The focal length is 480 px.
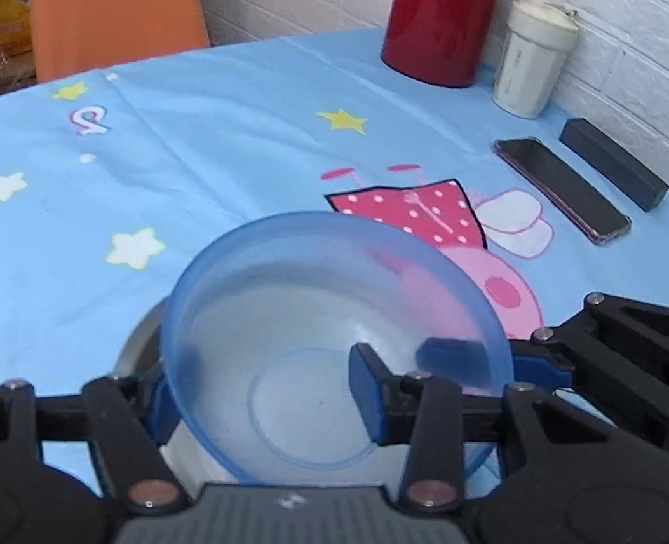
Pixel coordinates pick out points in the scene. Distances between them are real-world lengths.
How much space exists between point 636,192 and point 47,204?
55.8cm

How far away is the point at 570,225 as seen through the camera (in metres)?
0.38

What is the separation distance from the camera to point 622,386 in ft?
0.34

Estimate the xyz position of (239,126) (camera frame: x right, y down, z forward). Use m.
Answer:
(-0.083, -0.127, 0.395)

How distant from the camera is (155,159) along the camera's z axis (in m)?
0.34

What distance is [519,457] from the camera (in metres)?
0.07

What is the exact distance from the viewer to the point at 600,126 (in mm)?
516

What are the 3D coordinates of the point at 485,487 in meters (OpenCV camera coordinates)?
(0.072, 0.102, 0.199)

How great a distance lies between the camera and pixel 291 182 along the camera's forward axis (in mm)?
350

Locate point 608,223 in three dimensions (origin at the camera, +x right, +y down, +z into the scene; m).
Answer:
(0.257, -0.041, 0.387)

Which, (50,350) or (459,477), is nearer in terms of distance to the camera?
(459,477)

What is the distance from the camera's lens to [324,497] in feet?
0.20

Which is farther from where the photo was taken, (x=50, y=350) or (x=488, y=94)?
(x=488, y=94)

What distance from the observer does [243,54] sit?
1.684ft

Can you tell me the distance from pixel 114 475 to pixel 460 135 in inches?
18.21

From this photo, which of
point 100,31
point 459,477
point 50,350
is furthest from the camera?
point 100,31

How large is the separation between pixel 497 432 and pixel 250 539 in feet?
0.20

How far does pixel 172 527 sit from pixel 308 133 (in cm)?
38.4

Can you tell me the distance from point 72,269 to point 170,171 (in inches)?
4.53

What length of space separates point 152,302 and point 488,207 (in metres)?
0.27

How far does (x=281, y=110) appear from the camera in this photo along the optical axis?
1.396ft

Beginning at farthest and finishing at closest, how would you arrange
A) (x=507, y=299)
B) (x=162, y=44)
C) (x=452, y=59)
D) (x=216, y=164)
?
(x=162, y=44) > (x=452, y=59) > (x=216, y=164) > (x=507, y=299)

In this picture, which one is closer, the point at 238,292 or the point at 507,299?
the point at 238,292
